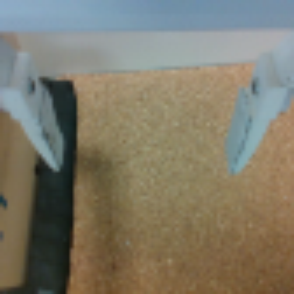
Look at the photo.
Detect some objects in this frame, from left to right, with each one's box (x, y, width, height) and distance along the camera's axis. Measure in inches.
1. cardboard box: [0, 112, 35, 178]; 16.0 in
2. black tray: [4, 80, 73, 214]; 10.9 in

